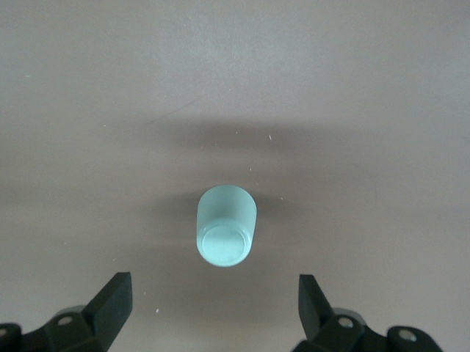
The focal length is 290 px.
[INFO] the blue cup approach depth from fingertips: 150 millimetres
